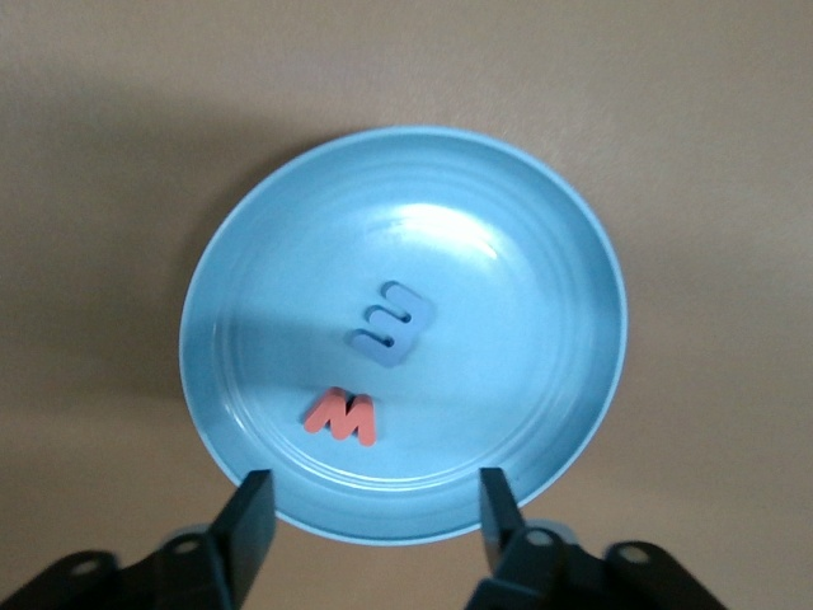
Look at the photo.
* **the blue plate located at (416, 272) distance from lens:** 23 cm
* **L/R of the red letter located at (332, 412) w.r.t. gripper:** left
* **jaw alignment to the blue plate located at (416, 272):** right by 1 cm, up by 7 cm
* **the red letter located at (332, 412) depth (from camera):** 23 cm
